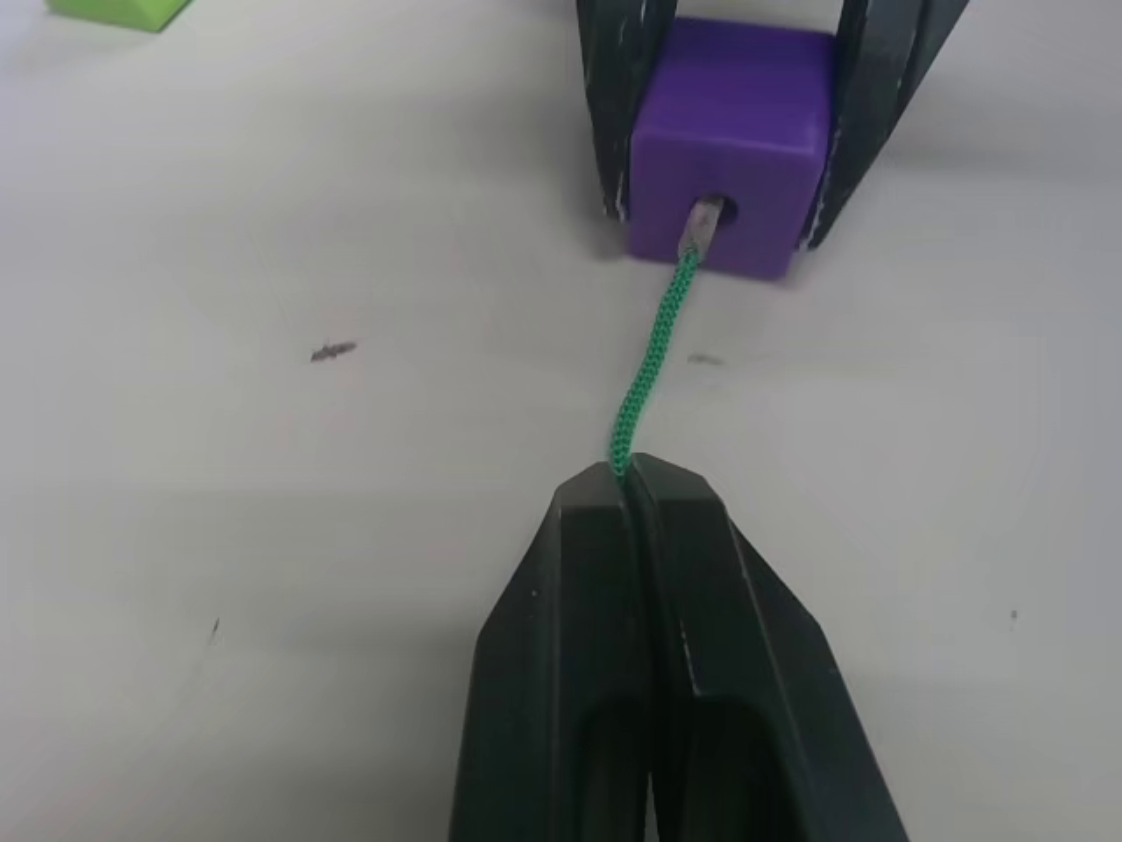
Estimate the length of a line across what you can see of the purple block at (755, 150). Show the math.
Real size ≈ 2.8 cm
Edges: (633, 133), (824, 160)
Apparent size = √((824 − 633)² + (160 − 133)²) = 193 px
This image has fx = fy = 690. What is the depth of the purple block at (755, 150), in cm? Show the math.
Depth = focal length × real size ÷ apparent size = 690 × 2.8 ÷ 193 = 10.0 cm
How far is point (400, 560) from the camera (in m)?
0.100
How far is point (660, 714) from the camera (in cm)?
6.2
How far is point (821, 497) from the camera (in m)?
0.103
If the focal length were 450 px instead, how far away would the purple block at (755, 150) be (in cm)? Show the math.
Depth = focal length × real size ÷ apparent size = 450 × 2.8 ÷ 193 = 6.5 cm
